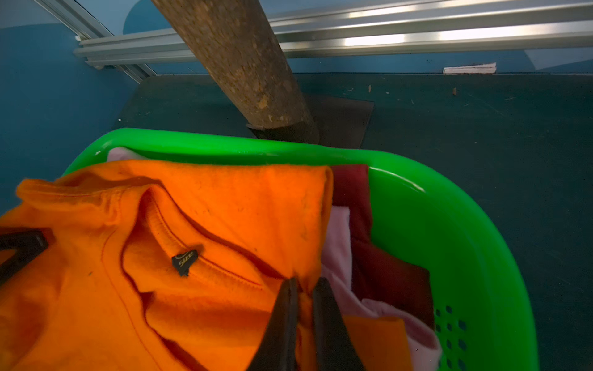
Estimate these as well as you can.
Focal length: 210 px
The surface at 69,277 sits 156 mm from the camera.
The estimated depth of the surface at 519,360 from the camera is 80 mm.
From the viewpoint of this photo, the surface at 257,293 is 114 mm away.
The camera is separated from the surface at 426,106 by 224 mm.
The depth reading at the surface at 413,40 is 198 mm.
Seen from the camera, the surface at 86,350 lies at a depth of 147 mm.
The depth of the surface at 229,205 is 134 mm.
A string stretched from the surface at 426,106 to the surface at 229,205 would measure 223 mm.
